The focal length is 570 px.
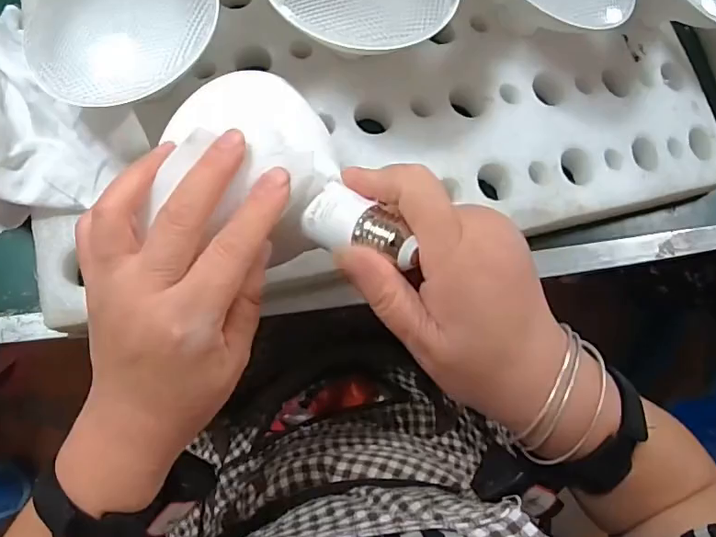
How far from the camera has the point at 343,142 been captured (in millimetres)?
363

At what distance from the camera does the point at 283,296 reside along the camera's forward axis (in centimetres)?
34.7

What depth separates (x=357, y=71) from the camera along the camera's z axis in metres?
0.376

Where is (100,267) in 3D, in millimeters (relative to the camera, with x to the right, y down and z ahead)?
(-112, 0, 228)

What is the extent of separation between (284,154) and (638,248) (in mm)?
313

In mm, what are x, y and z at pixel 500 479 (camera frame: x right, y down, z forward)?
(87, 117, 302)

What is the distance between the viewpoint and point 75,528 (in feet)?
0.775

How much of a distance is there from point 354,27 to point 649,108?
0.868 ft

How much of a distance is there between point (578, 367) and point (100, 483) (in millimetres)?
244

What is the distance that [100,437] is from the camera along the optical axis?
244 mm

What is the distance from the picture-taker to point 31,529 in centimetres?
24.6

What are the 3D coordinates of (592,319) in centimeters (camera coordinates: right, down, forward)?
(48.8, 10.0, 108.5)

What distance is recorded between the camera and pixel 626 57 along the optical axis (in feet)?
1.338

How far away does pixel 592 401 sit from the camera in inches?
10.41

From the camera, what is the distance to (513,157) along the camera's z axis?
379 mm

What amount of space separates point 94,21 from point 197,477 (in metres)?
0.280
